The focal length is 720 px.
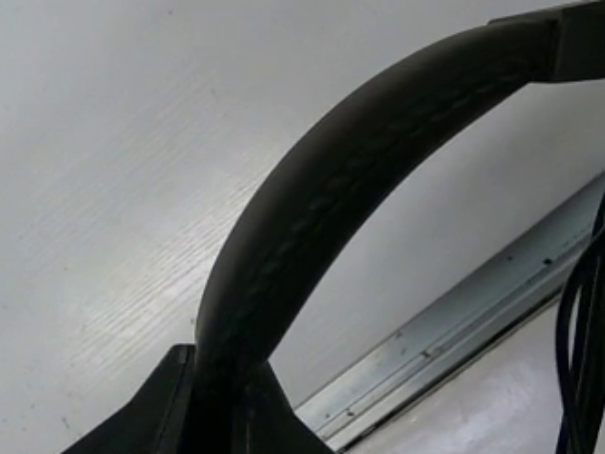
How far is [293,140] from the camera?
445 millimetres

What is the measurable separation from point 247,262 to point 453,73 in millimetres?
39

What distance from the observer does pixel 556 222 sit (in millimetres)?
437

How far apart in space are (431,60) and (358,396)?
0.369 m

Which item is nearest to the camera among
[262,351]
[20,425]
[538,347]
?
[262,351]

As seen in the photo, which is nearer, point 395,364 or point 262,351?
point 262,351

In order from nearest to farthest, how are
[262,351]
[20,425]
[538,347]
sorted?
[262,351], [538,347], [20,425]

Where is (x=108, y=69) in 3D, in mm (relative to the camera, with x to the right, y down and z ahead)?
(-123, -99, 452)

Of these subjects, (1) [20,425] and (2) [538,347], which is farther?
(1) [20,425]

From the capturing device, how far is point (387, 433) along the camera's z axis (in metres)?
0.442

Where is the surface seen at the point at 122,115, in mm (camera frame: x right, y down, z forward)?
(-115, -71, 453)

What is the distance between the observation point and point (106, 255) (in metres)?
0.457

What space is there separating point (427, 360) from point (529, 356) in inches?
2.35

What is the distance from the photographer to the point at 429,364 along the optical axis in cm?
44.5

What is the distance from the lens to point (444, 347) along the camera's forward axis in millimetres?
445

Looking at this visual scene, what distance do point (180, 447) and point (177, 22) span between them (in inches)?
15.56

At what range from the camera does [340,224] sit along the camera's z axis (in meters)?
0.102

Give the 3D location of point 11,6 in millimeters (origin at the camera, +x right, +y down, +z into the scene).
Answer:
(-187, -141, 455)

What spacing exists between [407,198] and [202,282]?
13.8cm

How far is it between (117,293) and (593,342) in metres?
0.368

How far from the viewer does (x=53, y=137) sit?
45.7 centimetres

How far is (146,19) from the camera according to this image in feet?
1.474
